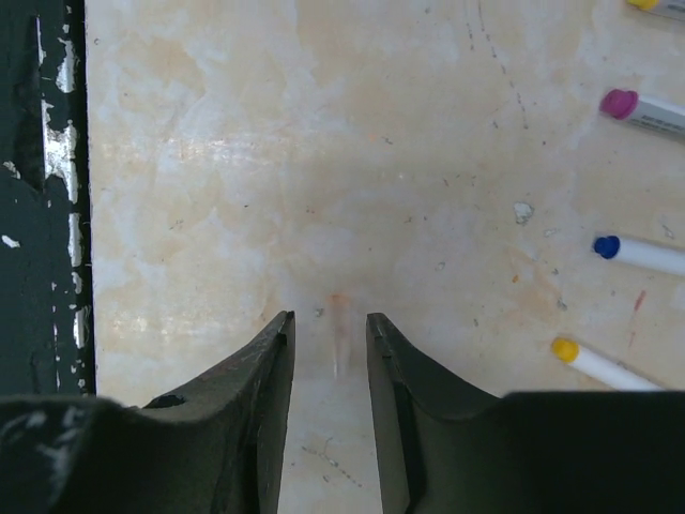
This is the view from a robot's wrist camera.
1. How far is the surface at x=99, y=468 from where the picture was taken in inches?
1.2 inches
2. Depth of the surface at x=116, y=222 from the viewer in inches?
6.0 inches
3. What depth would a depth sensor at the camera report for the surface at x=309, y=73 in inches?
5.9 inches
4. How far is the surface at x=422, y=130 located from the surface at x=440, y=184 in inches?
0.9 inches
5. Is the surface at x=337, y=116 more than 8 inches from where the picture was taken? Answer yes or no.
no
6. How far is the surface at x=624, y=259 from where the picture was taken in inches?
6.5 inches
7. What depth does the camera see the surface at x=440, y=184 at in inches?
6.4 inches
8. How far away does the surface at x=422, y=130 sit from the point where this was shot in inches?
6.2 inches
